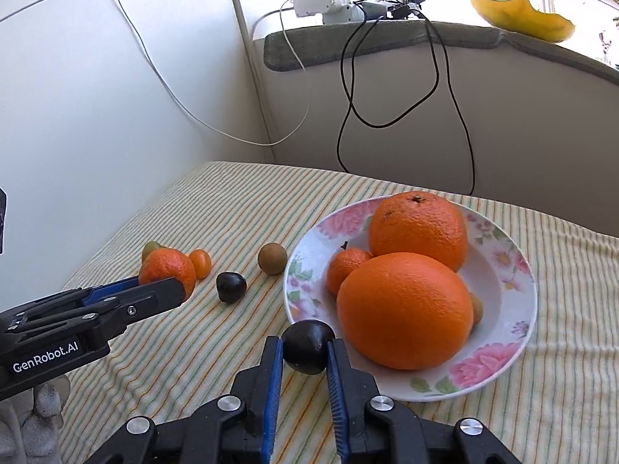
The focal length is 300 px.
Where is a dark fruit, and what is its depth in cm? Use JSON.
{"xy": [305, 340], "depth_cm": 11.6}
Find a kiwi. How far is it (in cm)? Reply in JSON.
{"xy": [273, 257], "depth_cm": 24.2}
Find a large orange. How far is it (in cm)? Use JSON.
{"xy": [404, 309], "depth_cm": 13.1}
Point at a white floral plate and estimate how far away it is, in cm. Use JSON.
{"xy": [495, 270], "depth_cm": 18.2}
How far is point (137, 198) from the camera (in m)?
0.397
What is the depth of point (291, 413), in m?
0.163
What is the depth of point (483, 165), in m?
0.396
